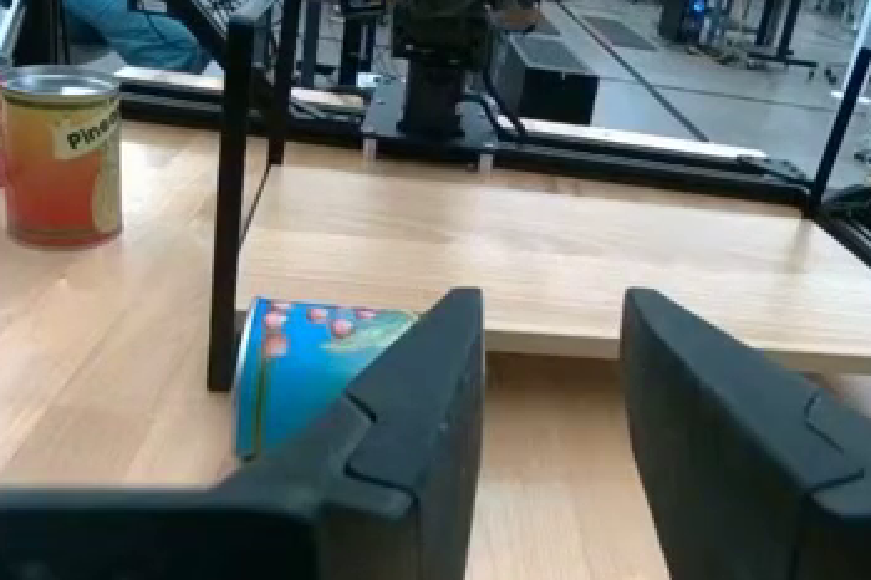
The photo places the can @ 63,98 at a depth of 18.1 inches.
